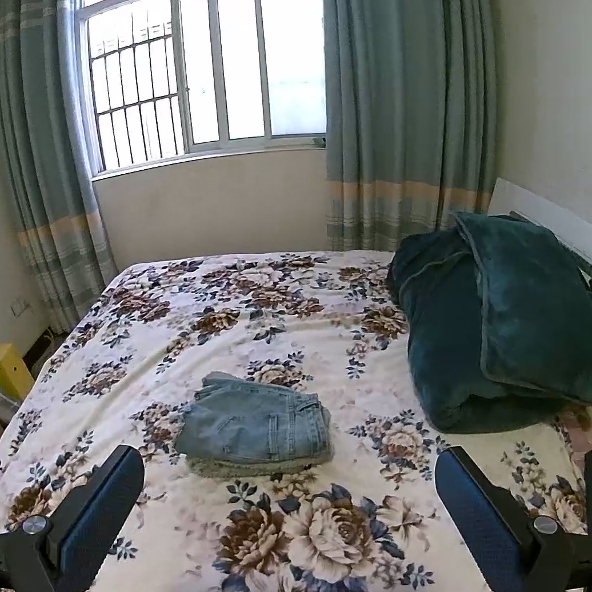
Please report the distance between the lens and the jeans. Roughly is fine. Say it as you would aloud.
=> Seventy-three centimetres.
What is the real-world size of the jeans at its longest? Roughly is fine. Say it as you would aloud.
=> Thirty centimetres.
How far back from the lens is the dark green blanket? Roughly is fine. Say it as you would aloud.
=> Sixty-four centimetres.
